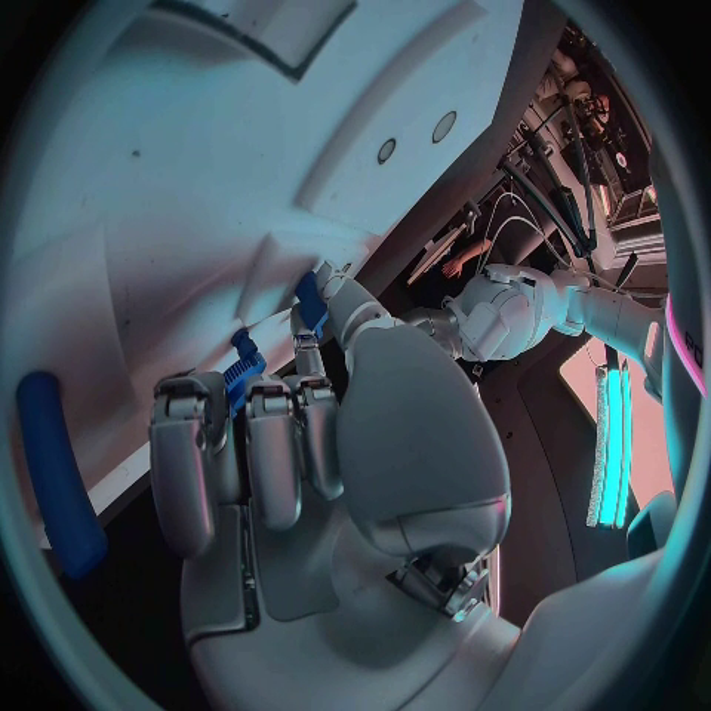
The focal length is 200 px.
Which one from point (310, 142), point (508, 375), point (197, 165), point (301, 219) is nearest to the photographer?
point (197, 165)

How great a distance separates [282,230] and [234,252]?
0.083ft

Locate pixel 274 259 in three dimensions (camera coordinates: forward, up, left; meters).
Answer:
(0.089, 0.037, 0.036)

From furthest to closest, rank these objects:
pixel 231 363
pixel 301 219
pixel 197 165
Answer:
pixel 231 363
pixel 301 219
pixel 197 165

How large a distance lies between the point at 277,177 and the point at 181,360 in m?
0.09

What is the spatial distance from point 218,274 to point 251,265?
1.8 cm

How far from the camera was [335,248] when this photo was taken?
0.13 m

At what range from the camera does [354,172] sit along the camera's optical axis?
0.256 ft

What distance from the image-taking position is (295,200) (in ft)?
0.26

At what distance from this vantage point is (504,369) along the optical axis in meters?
2.47

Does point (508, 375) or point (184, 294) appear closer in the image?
point (184, 294)

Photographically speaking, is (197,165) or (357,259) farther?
(357,259)

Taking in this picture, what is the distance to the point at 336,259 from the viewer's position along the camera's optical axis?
0.469 ft

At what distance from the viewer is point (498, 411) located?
2032mm

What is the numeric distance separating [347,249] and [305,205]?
0.222 ft

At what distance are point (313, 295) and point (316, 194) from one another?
51 millimetres

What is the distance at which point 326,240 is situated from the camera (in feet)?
0.37

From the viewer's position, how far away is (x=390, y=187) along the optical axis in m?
0.11

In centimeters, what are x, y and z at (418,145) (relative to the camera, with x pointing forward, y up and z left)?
(8.9, 9.9, -4.1)

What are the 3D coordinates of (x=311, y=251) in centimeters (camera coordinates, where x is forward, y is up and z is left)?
(10.9, 4.8, 2.2)

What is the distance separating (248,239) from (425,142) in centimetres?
11.2

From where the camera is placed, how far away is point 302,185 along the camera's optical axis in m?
0.07

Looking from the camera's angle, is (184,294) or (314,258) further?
(314,258)
